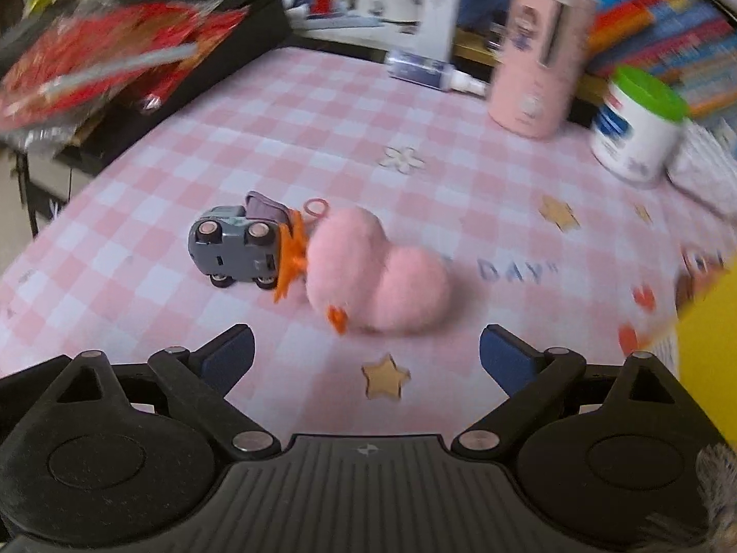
Which way, left or right, should the pink plush chick at (366, 282) be dragged across the image to reach the pink cylinder at (552, 14)?

Right

Check this for me: is the pink plush chick at (366, 282) narrower than 0.1 metres? Return a boolean.

True

Which direction on screen, down or up, brings the pink cylinder at (552, 14) to the pink plush chick at (366, 282)?

Down

